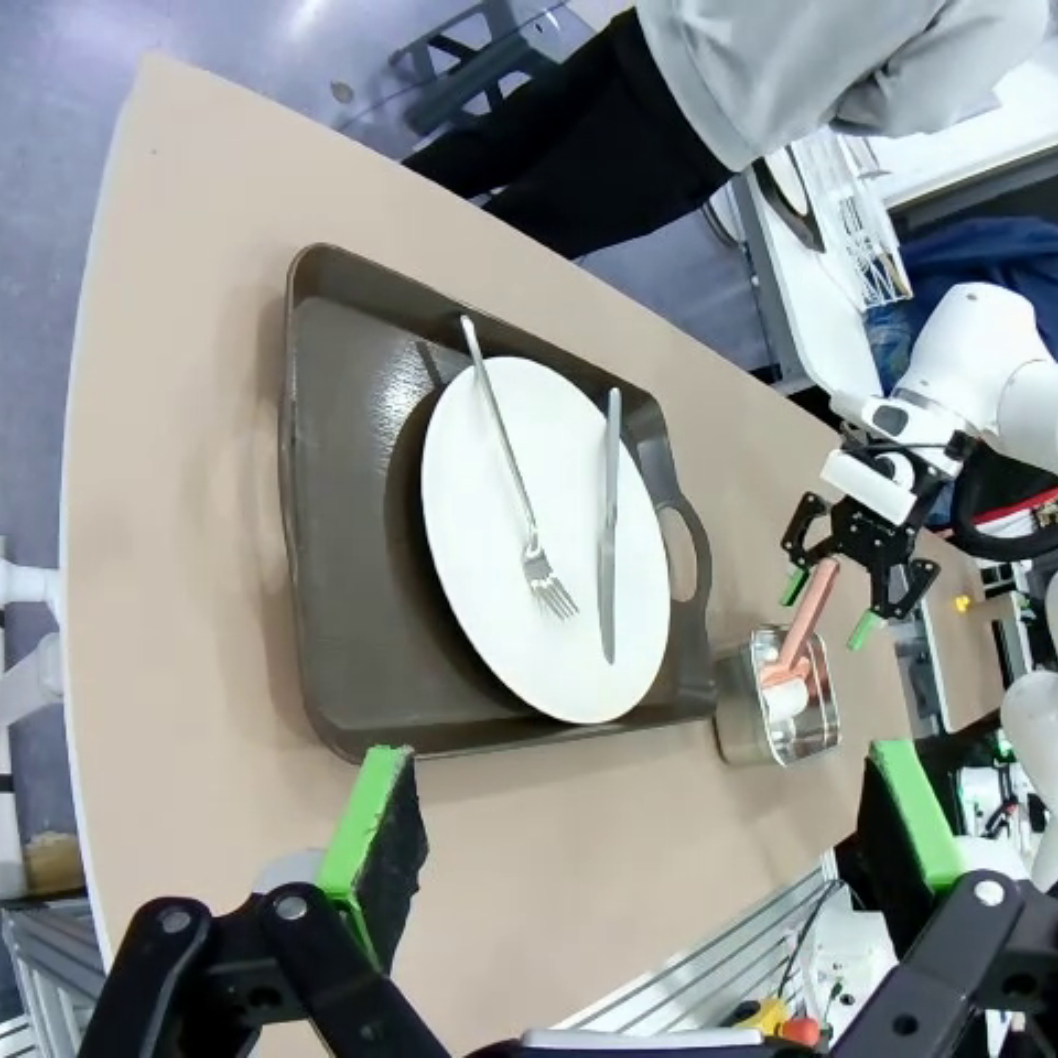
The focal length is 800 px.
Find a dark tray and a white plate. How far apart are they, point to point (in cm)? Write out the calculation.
Dark tray: at (391, 666), depth ≈ 41.1 cm
White plate: at (541, 655), depth ≈ 50.1 cm
Offset in the image plane ≈ 7.1 cm
Depth offset = 50.1 − 41.1 = 9.0 cm
Total distance = √(offset in the image plane² + depth offset²) = √(7.1² + 9.0²) = 11.5 cm
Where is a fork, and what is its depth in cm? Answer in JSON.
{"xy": [552, 594], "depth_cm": 52.3}
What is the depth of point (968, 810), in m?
2.007
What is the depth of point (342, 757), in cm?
35.5
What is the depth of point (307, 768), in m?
0.353
